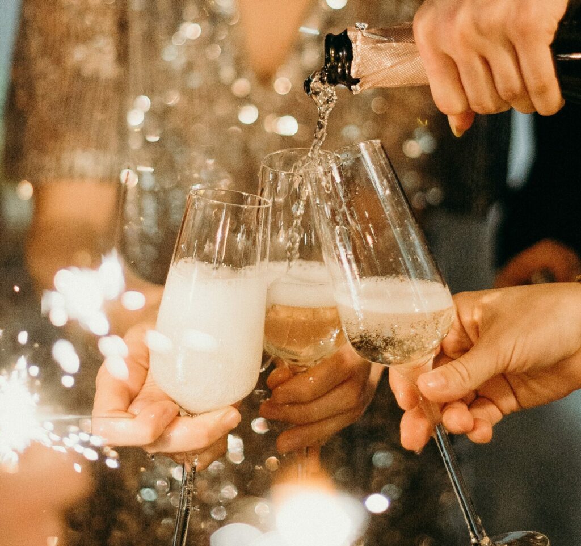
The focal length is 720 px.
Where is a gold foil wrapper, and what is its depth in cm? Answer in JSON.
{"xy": [386, 57], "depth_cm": 47.7}
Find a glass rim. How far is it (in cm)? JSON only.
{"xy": [210, 189], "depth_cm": 40.2}
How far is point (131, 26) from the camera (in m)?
0.670
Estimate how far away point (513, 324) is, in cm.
44.9
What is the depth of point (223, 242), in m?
0.387
